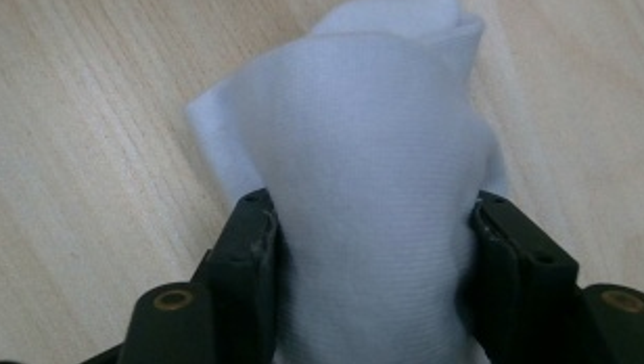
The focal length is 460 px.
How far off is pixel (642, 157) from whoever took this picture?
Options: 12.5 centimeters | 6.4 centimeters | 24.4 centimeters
12.5 centimeters
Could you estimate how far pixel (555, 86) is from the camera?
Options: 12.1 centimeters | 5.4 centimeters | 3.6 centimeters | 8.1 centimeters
12.1 centimeters
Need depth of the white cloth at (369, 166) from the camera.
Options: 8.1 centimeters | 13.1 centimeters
8.1 centimeters
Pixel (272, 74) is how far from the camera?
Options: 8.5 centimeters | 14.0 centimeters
8.5 centimeters
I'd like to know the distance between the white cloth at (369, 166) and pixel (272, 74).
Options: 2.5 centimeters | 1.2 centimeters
2.5 centimeters
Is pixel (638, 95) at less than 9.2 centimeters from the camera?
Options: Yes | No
No
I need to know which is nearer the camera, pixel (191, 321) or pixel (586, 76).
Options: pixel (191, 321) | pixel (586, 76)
pixel (191, 321)
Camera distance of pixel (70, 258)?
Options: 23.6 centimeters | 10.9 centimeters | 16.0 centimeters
10.9 centimeters
